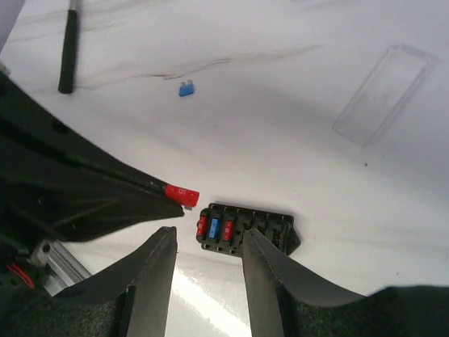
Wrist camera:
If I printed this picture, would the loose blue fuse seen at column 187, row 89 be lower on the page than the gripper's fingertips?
no
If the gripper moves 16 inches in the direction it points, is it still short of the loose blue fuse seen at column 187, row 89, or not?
no
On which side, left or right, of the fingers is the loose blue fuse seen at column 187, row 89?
left
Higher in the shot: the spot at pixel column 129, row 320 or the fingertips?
the fingertips
